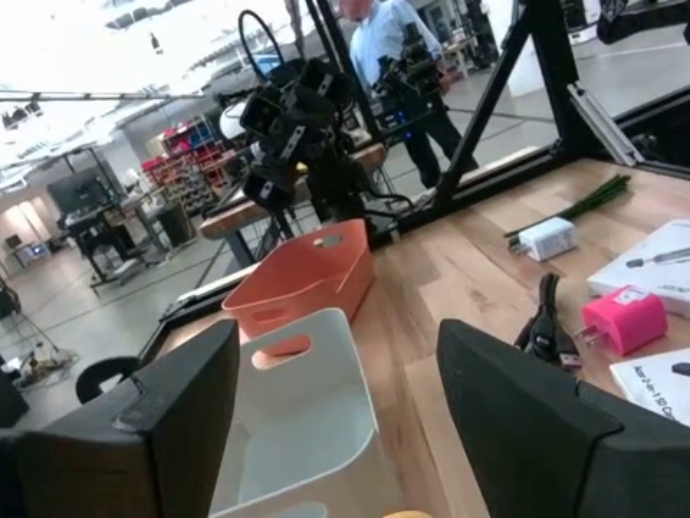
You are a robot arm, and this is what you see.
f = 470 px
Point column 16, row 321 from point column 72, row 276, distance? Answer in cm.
79.1
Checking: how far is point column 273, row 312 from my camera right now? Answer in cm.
51.7
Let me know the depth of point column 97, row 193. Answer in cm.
456.0
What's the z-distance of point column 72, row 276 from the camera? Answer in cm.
483.0
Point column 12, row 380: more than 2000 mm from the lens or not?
Yes
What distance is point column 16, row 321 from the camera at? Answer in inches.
164.2
